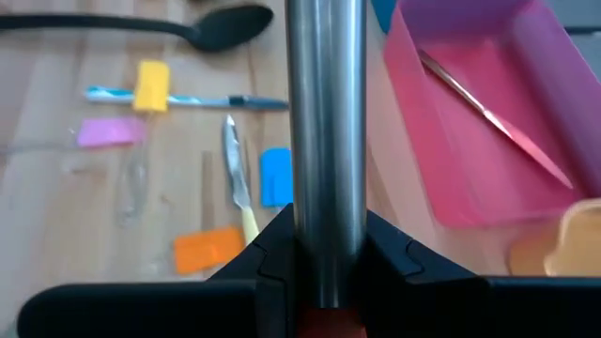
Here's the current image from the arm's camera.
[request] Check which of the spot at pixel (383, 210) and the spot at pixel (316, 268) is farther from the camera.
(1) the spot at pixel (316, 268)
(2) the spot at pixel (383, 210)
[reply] 2
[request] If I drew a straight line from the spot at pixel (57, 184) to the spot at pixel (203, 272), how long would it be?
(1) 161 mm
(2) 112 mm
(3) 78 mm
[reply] 1
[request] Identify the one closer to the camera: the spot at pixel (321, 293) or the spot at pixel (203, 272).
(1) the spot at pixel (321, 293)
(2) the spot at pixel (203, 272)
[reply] 1
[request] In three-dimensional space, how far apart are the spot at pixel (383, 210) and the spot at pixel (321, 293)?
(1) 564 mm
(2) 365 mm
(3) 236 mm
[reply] 3
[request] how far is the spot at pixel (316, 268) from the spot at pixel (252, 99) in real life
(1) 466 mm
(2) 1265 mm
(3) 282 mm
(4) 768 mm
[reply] 3
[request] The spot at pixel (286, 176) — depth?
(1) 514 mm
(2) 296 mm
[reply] 2
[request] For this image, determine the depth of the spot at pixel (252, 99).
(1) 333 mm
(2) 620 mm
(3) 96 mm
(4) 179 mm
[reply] 1
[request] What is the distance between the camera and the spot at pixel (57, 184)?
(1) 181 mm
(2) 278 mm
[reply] 2
